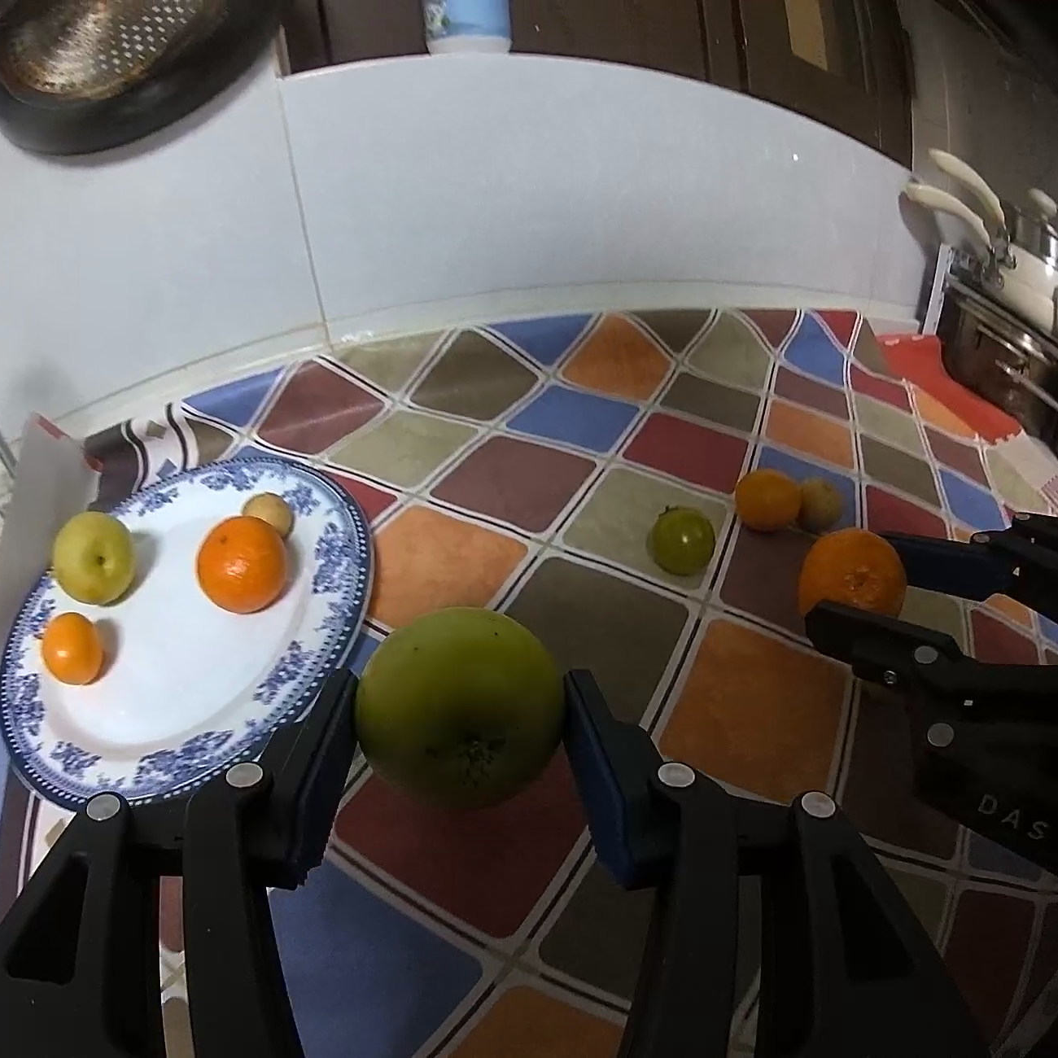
> Which would be the incorrect pick if the instruction was 'take the one on the right in this view', the smaller yellowish fruit at 263,501 or the big green fruit at 462,696?
The smaller yellowish fruit
> To set a cup down as far from the yellow-green fruit at 819,501 as possible, which side of the image should it go on, right or left?
Left
> If this photo were rotated a quarter turn counterclockwise, would the big green fruit at 462,696 end up below or above the small orange at 241,556?
Above
> Were the smaller yellowish fruit at 263,501 and the yellow-green fruit at 819,501 swapped, would the camera then see the smaller yellowish fruit at 263,501 to the right or left of the yellow-green fruit at 819,501?
Right
> To push the small orange at 241,556 aside, should the gripper travel along the left or right part of the frame?
Left
> If you faced the camera, which of your ears, left or right, would be nearer to the blue-patterned plate at 195,684?
Right
